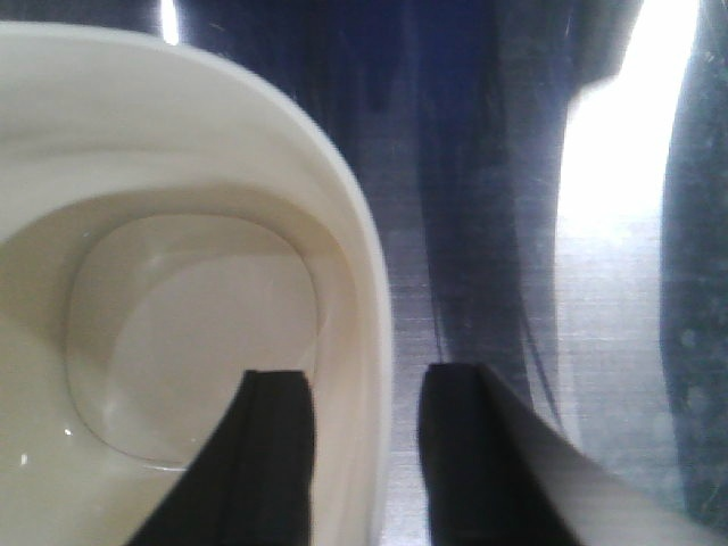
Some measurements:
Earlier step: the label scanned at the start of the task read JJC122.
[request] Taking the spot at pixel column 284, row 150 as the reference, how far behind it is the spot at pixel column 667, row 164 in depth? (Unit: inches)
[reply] 2.0
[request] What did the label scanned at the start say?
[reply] The label scanned at the start read JJC122.
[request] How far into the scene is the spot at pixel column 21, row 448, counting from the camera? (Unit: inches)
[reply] 7.7
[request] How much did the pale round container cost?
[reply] I can't tell its price from a photo.
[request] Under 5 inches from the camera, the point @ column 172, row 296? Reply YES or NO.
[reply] NO
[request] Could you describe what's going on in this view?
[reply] A pale, round, open container sits on a dark, shiny surface with bright reflections. Two dark, blurry gripper fingers reach in from the bottom, one on either side of the container's rim.
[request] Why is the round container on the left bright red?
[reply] The round container isn't red; it's a pale cream colour.
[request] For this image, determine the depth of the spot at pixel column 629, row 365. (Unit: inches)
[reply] 8.7
